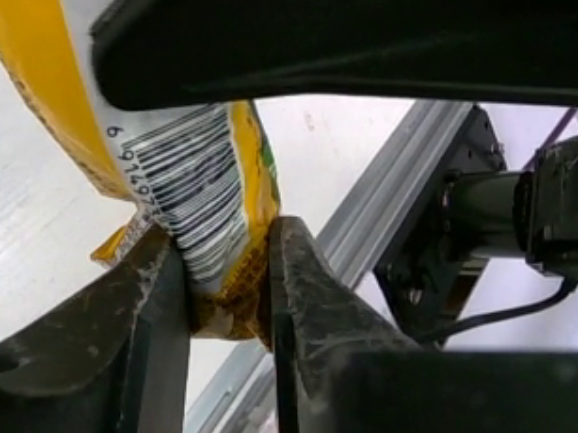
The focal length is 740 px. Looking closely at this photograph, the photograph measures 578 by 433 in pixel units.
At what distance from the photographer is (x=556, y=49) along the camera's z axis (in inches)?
4.27

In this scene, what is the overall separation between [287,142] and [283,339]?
0.341m

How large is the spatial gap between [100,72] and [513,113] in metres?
0.617

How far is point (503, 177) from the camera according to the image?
0.518m

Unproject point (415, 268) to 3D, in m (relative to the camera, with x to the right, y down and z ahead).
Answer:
(0.086, 0.035, 0.518)

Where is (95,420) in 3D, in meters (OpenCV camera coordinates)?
(-0.016, 0.017, 0.063)

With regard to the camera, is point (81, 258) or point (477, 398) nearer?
point (477, 398)

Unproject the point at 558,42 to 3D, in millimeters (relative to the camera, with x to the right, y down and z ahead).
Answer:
(40, -26, 109)

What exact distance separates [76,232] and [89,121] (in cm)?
21.2

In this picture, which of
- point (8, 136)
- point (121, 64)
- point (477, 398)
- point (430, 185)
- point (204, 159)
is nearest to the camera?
point (477, 398)

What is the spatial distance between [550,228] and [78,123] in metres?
0.406

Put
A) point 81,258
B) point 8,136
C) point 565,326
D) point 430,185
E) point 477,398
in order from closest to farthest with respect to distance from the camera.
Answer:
point 477,398
point 8,136
point 81,258
point 430,185
point 565,326

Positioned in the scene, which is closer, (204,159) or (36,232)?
(204,159)

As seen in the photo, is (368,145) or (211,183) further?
(368,145)

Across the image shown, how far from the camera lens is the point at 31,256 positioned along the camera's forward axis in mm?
297

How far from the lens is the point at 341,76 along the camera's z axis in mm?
107

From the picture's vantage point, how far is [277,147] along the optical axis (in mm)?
417

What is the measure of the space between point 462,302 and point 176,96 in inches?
19.44

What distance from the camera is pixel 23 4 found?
10.4 centimetres

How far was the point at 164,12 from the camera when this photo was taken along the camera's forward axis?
9.3 centimetres

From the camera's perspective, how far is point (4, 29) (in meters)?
0.107

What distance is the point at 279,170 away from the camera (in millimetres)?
418
